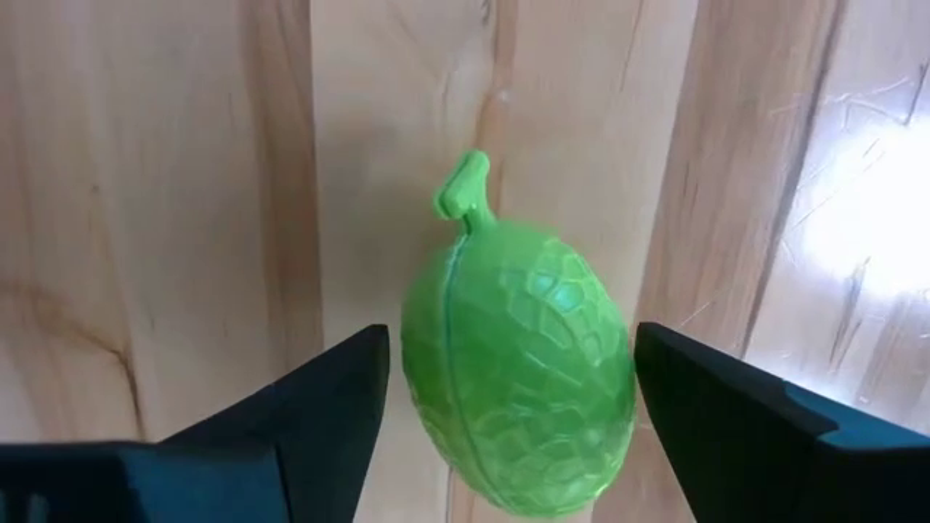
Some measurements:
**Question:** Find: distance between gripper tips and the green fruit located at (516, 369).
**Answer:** Distance is 0.019 m.

